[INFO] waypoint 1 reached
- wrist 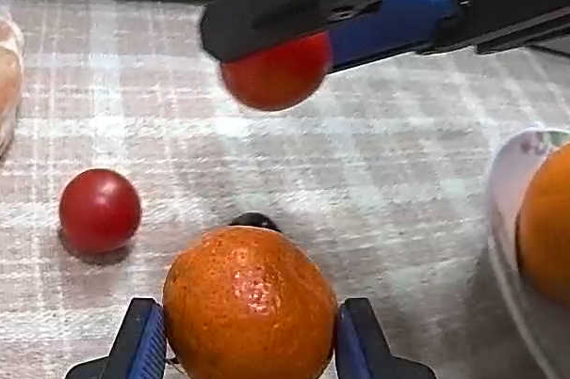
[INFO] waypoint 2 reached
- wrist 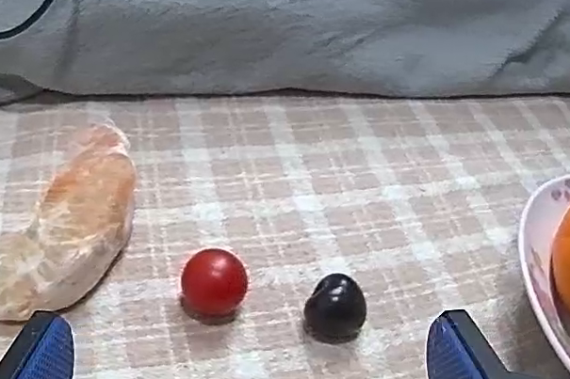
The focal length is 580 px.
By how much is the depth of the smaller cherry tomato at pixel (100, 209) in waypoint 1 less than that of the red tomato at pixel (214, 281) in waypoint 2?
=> 4.6 cm
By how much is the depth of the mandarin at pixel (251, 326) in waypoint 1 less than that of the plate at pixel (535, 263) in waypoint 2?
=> 11.8 cm
